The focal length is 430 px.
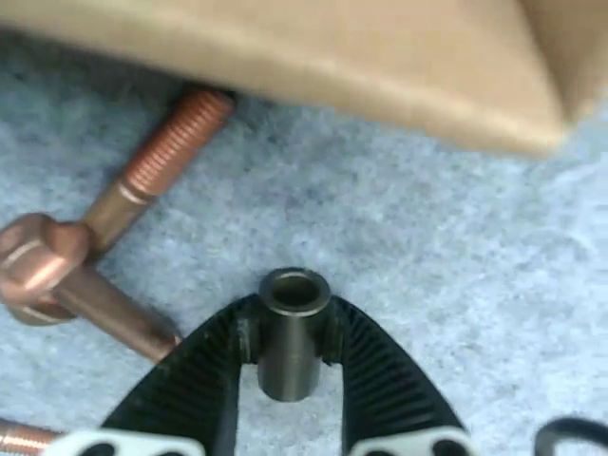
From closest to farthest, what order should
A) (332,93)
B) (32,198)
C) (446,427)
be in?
(332,93) → (446,427) → (32,198)

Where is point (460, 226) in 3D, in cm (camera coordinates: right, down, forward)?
(3.5, 0.0, 10.3)

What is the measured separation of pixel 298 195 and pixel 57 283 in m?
0.052

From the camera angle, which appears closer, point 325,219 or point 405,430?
point 405,430

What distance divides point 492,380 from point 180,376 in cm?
9.7

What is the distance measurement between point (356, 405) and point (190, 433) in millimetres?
32

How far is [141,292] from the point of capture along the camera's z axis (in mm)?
117

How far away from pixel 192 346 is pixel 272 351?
0.071 feet

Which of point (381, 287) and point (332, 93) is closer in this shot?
point (332, 93)

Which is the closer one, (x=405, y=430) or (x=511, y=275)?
(x=405, y=430)

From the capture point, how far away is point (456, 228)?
0.337ft

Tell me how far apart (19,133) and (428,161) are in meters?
0.088

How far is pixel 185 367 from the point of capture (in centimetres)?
9.2

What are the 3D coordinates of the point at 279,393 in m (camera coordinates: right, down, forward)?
(-0.010, 0.046, 0.119)

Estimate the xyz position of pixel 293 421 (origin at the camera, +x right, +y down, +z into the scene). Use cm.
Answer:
(-0.8, 6.8, 15.0)

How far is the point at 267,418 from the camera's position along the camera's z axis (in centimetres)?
15.0

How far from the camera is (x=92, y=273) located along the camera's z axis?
0.095 m

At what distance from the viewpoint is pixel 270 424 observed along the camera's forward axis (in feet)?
0.498

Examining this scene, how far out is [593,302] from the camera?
0.115 meters

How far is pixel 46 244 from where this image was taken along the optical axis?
3.18 inches

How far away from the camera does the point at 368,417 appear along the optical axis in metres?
0.083

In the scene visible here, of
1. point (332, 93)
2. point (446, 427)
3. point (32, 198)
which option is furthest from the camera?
point (32, 198)

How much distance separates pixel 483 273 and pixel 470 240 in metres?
0.011
